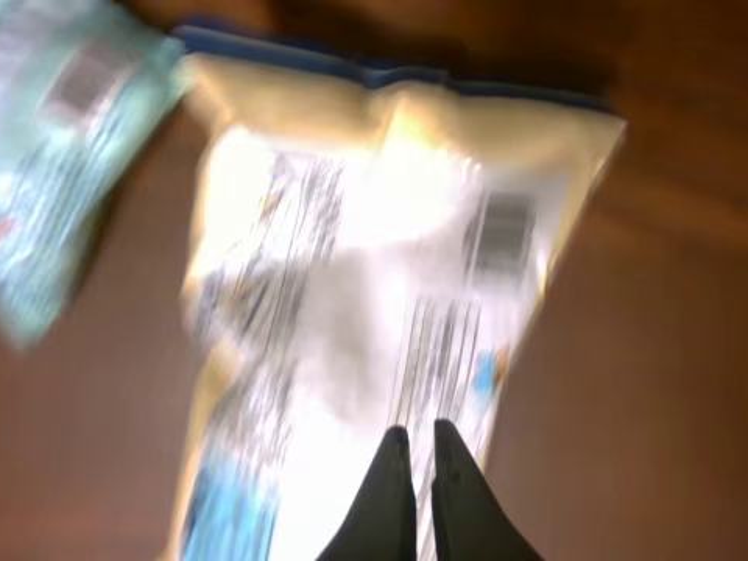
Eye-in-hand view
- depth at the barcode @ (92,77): 6.0 in
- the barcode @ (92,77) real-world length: 1.0 in
